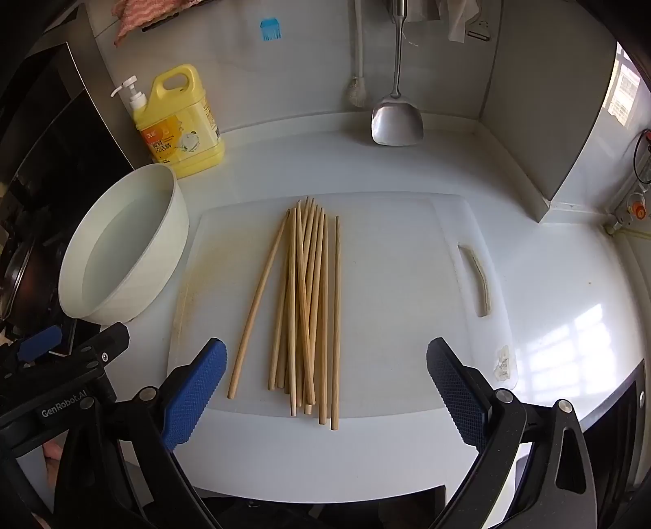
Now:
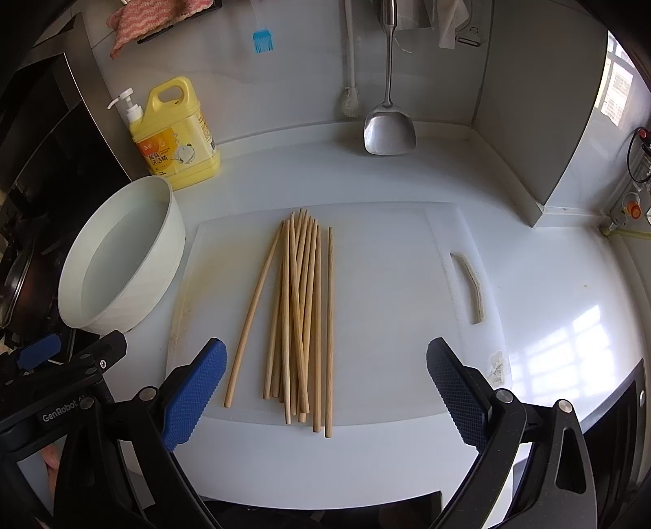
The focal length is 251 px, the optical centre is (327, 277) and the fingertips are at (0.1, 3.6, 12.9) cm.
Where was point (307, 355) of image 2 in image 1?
[313, 345]
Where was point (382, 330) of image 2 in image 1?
[388, 322]
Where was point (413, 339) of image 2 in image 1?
[418, 332]
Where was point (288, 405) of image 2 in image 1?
[293, 396]
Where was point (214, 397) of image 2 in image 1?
[216, 393]
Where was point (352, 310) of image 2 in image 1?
[359, 300]
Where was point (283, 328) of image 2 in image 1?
[289, 319]
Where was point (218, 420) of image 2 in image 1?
[222, 411]
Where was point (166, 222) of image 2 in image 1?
[169, 210]
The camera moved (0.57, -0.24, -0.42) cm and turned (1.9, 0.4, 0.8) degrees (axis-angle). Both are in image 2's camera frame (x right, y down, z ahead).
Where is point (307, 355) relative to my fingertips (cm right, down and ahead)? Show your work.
Same point in image 1: (313, 345)
Lens distortion: small
Corrected for the turn = (313, 345) rotated by (-1.9, -0.4, -0.8) degrees = (312, 354)
Disparity in x = 312 - 307 = 5 px, too small to triangulate
Depth ≈ 23.2 cm
Right of the camera ≈ -1.9 cm
Down from the camera ≈ 7.4 cm
Offset = (right, down, depth) - fingertips = (-1.9, 7.4, 23.2) - (0.1, 3.6, 12.9) = (-2.0, 3.8, 10.3) cm
Is that point where the fingertips would close? no
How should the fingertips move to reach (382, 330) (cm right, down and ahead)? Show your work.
Same point in image 1: (388, 322)
Lens distortion: small
Corrected for the turn = (388, 322) rotated by (-1.9, -0.4, -0.8) degrees = (387, 330)
Disparity in x = 387 - 382 = 5 px, too small to triangulate
Depth ≈ 24.7 cm
Right of the camera ≈ 5.6 cm
Down from the camera ≈ 5.4 cm
Offset = (right, down, depth) - fingertips = (5.6, 5.4, 24.7) - (0.1, 3.6, 12.9) = (5.5, 1.8, 11.8) cm
Is that point where the fingertips would close? no
